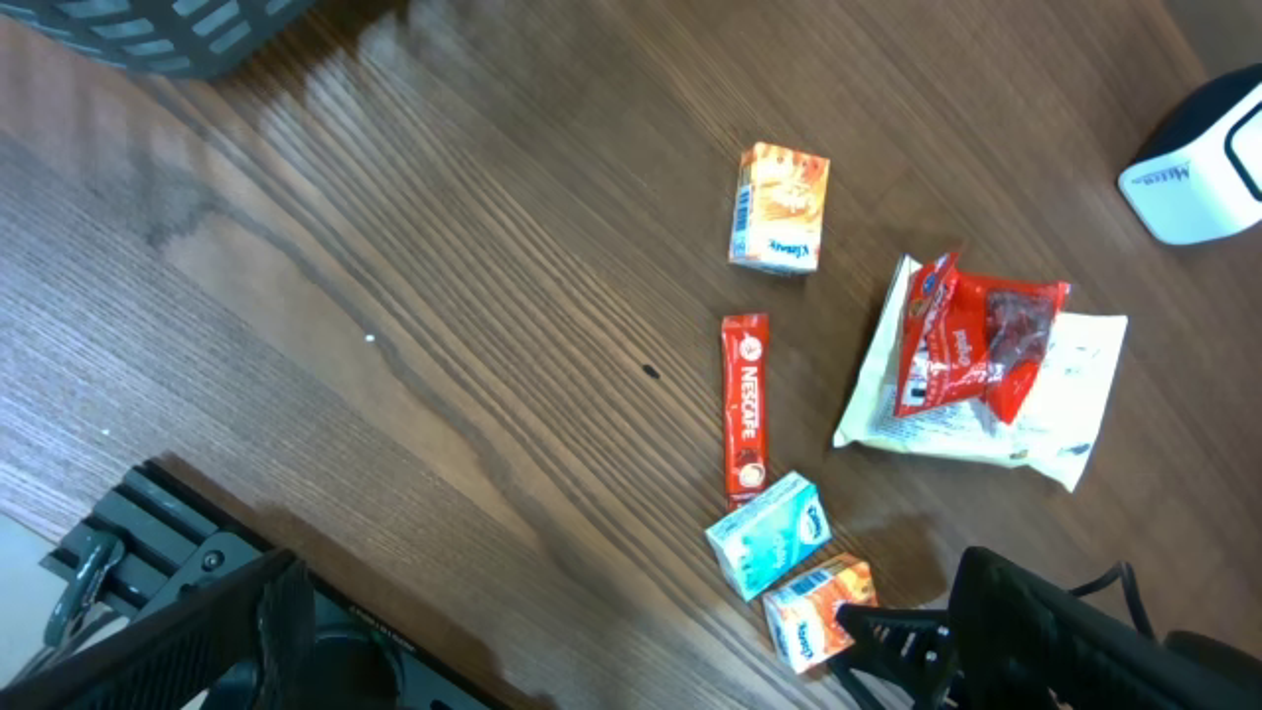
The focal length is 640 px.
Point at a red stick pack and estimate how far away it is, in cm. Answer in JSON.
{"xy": [746, 328], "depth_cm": 41.4}
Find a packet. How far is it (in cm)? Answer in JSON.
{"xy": [809, 634], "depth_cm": 41.5}
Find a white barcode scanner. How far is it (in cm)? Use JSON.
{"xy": [1190, 184], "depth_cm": 47.7}
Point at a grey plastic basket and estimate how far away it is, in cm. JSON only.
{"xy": [178, 38], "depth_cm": 26.7}
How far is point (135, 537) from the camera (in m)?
0.315
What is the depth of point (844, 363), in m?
0.449
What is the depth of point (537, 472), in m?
0.389
